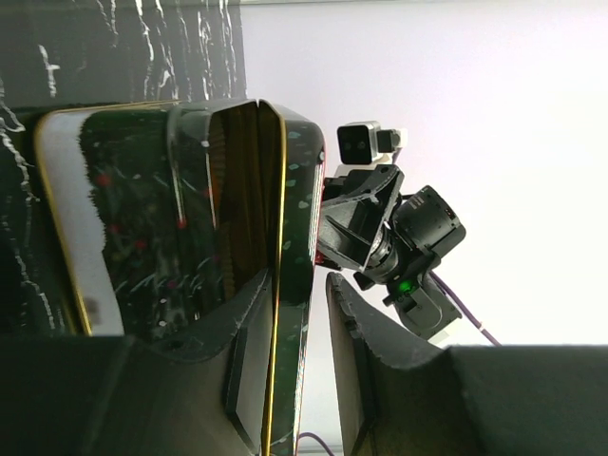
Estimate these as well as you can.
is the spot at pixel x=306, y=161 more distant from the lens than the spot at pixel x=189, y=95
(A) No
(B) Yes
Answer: A
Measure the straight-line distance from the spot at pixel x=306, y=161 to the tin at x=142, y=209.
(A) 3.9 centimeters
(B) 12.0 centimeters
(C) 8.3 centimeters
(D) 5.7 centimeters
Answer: D
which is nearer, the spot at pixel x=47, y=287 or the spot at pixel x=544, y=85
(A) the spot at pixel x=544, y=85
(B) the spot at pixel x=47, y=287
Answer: B
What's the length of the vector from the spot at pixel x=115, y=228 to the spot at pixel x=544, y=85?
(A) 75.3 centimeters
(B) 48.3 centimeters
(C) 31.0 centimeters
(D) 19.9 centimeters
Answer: A
